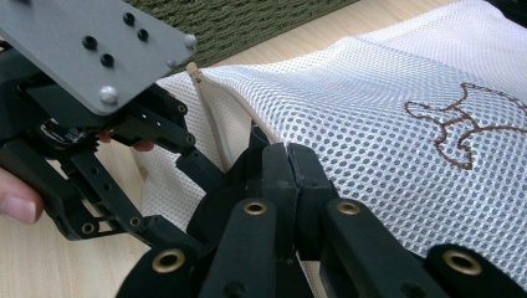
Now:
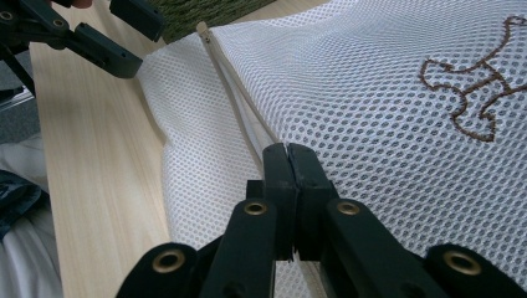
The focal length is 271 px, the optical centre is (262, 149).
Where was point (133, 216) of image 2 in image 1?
[87, 283]
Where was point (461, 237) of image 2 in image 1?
out of view
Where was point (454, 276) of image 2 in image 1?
on the gripper
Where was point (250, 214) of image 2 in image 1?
on the gripper
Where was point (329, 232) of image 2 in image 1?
on the gripper
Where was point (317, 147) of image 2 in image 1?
hidden
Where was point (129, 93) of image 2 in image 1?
hidden
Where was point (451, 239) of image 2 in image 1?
out of view
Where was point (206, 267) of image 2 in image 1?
on the gripper
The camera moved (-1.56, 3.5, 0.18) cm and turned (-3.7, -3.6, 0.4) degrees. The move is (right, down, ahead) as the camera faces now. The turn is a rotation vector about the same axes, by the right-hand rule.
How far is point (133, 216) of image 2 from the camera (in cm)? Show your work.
Match in image 1: (87, 283)
Lens distortion: small
Corrected for the turn = (87, 283) rotated by (3.7, 3.6, -0.4) degrees = (116, 259)
Shift in y = 259 − 216 = 43 px
Pixels from centre = 259 − 149 = 110 px
Depth = (focal length × move down − pixels from centre × move ahead) ÷ shift = (271 × 3.5 − 110 × 0.18) ÷ 43 = (948.5 − 19.8) ÷ 43 = 928.7 ÷ 43 = 21.6 cm
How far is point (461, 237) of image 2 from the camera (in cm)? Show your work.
Match in image 1: out of view, so can't triangulate
Depth by eye ≈ 13.7 cm
